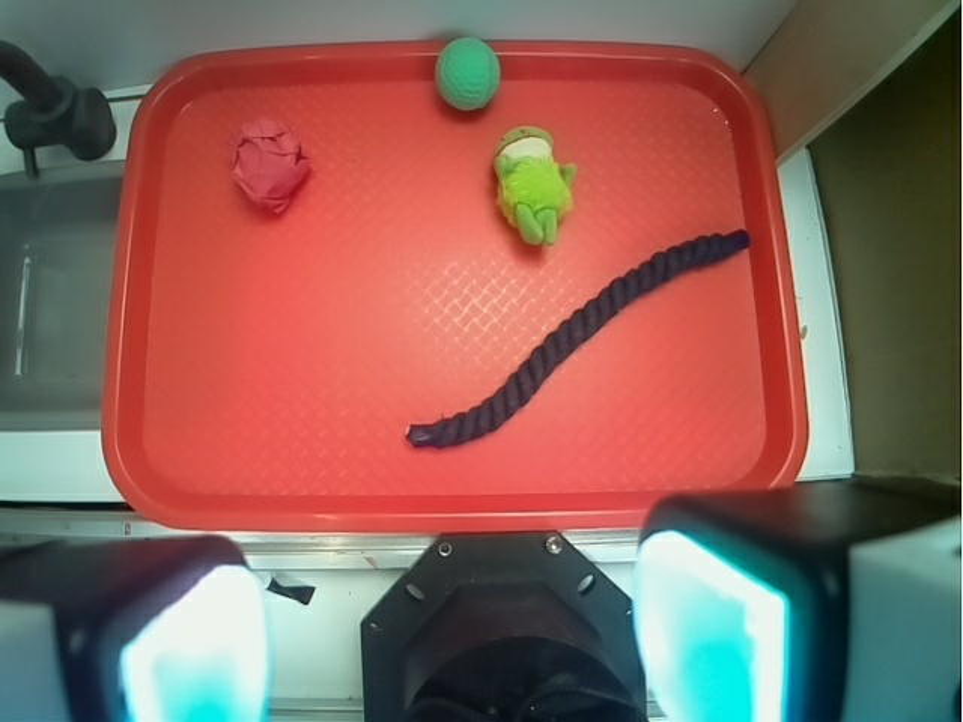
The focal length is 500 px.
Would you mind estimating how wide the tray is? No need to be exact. The real-world width of the tray is close to 25 cm.
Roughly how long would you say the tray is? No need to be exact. Based on the photo, the length of the tray is estimated at 41 cm.
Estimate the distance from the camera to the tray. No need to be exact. The distance between the lens and the tray is 28 cm.
